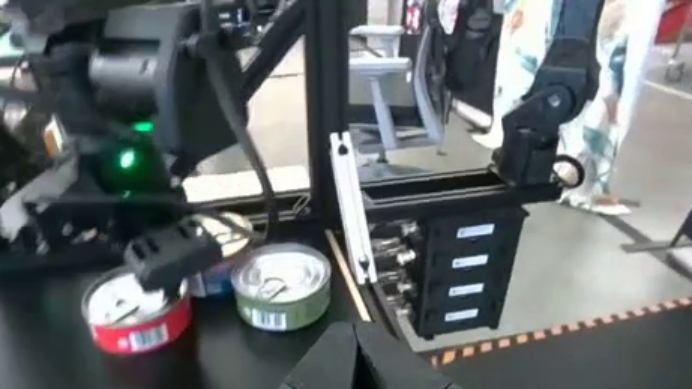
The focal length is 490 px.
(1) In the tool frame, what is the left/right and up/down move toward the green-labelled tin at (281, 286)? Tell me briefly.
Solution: You'd move 3.8 cm to the left and 10.7 cm down.
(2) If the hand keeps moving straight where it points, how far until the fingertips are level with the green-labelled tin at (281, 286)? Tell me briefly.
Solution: Estimated 28.8 cm.
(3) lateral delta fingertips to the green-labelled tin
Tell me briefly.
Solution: My estimate is 3.8 cm to the left.
